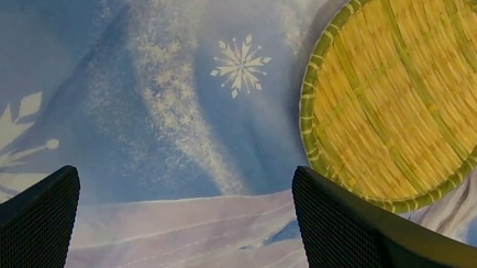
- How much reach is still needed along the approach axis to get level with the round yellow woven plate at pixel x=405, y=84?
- ~14.8cm
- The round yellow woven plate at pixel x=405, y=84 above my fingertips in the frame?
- Yes
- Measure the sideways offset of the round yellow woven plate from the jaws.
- Right: 16.3cm
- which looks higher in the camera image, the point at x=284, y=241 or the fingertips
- The fingertips
